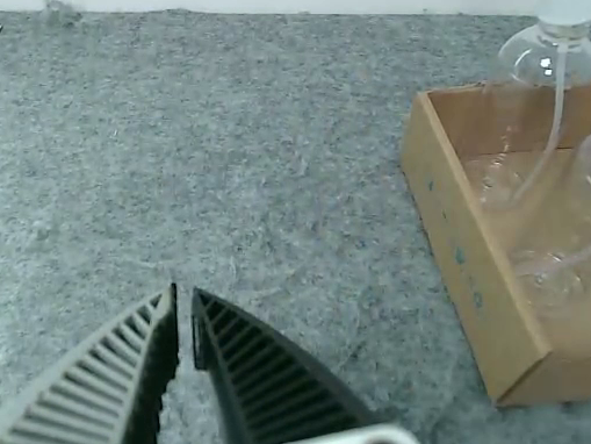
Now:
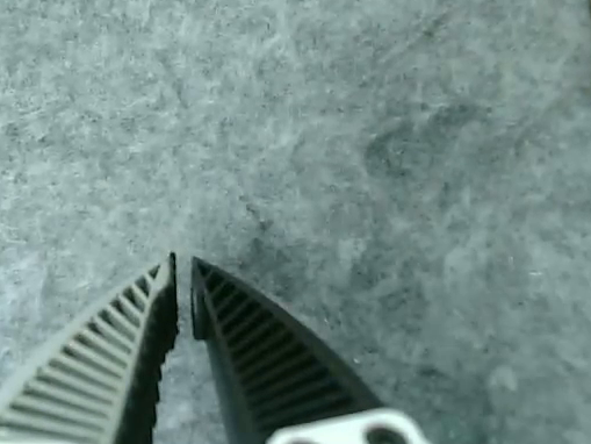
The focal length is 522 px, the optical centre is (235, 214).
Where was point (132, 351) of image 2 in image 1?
on the gripper
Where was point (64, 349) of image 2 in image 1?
on the gripper
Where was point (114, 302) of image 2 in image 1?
on the gripper
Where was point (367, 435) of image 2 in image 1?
on the gripper
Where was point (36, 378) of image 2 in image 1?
on the gripper
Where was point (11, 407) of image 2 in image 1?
on the gripper
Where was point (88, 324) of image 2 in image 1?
on the gripper
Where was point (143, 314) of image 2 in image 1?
on the gripper
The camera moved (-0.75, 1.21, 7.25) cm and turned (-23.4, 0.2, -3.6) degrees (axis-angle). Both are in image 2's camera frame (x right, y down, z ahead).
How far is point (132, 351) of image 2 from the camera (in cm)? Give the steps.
Match in image 1: it moves with the camera, so can't triangulate
Depth by eye ≈ 9.9 cm
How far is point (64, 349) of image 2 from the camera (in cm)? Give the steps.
Match in image 1: it moves with the camera, so can't triangulate
Depth by eye ≈ 10.1 cm
